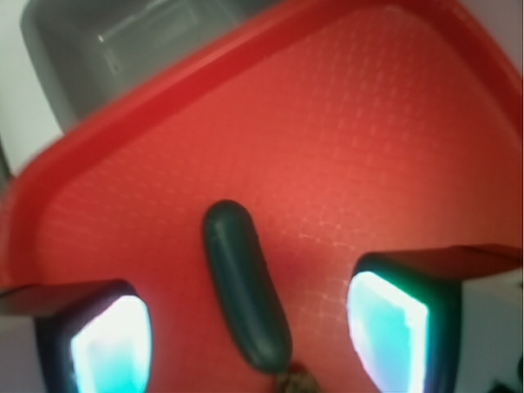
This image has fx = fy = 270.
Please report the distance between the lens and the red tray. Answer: Close to 0.136 m.
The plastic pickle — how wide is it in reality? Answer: 0.023 m or so.
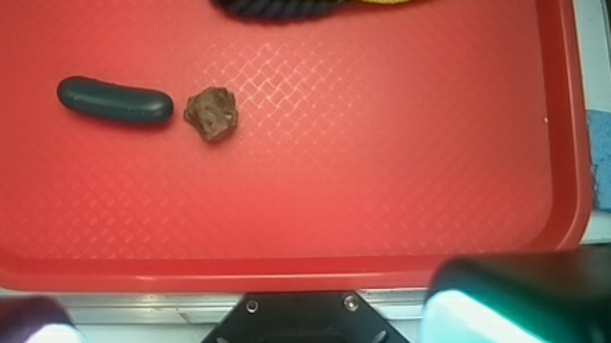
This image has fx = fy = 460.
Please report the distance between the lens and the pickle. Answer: Close to 0.274 m.
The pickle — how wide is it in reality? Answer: 0.022 m or so.
